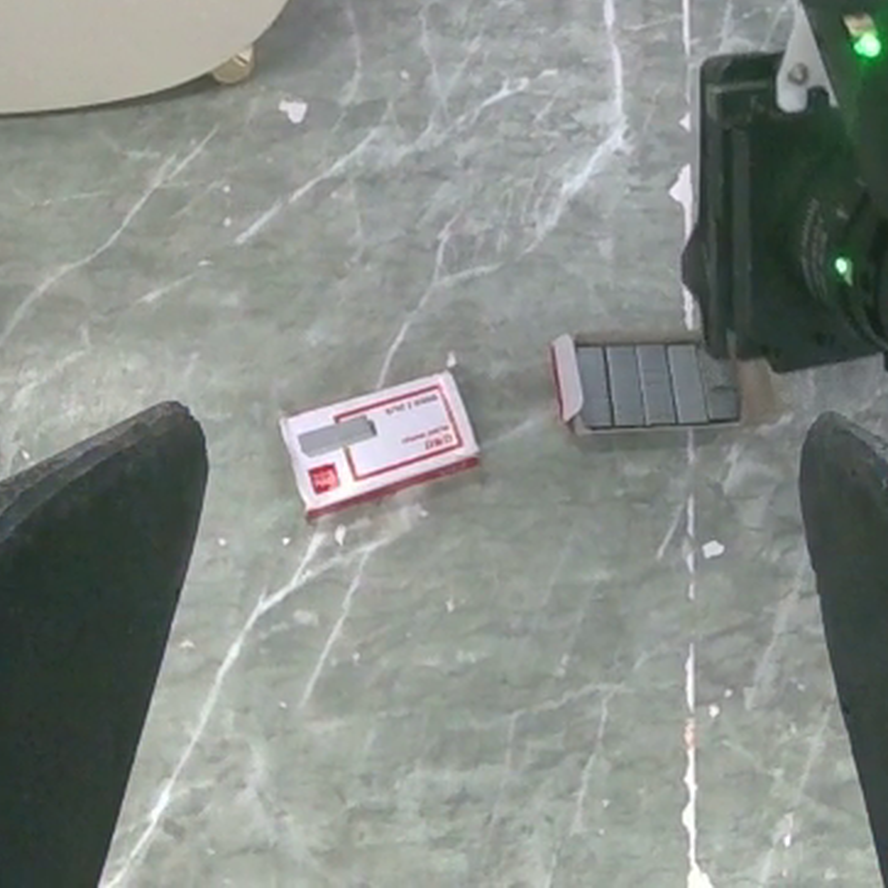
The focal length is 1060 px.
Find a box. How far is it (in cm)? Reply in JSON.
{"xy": [380, 441], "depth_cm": 39.9}
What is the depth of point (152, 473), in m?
0.129
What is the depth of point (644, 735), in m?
0.385
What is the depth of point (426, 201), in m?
0.462
